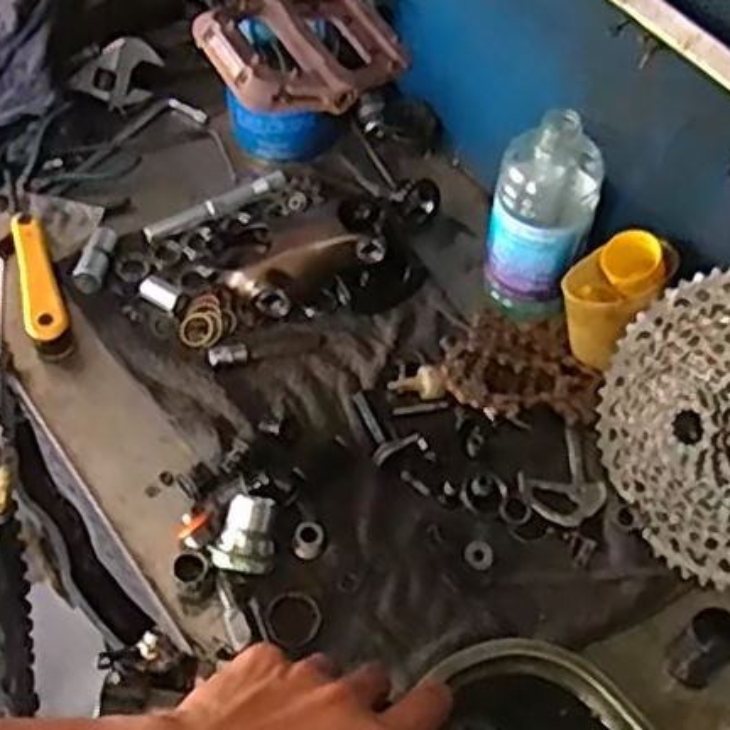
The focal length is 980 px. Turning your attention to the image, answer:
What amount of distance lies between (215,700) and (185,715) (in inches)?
0.58

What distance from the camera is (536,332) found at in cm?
78.0

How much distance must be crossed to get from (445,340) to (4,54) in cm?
43.7

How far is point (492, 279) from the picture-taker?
783mm

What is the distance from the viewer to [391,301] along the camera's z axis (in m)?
0.790

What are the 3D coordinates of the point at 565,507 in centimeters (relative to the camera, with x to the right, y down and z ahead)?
(13.8, 9.8, 68.4)

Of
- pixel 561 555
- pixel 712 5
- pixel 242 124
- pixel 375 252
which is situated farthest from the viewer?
pixel 242 124

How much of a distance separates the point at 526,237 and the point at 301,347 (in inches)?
7.43

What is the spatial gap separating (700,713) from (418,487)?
0.227 meters

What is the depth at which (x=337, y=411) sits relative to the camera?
0.715 metres

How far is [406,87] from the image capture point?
34.13 inches

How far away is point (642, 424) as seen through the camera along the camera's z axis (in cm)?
66.4

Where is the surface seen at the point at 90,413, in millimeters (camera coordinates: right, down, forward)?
(-204, 36, 724)

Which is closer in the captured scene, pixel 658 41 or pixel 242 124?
pixel 658 41

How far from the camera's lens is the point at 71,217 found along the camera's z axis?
83.2cm

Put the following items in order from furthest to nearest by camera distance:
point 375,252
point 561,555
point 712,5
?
1. point 375,252
2. point 561,555
3. point 712,5

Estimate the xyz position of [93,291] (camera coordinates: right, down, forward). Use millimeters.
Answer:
(-216, -59, 779)

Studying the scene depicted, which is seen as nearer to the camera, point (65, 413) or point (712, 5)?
point (712, 5)

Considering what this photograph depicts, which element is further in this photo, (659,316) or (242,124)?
(242,124)

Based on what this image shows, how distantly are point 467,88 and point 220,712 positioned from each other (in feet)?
1.885

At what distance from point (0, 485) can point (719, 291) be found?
1.782 feet

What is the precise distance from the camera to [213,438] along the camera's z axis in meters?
0.701

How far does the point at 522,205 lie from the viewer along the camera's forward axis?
2.344 ft
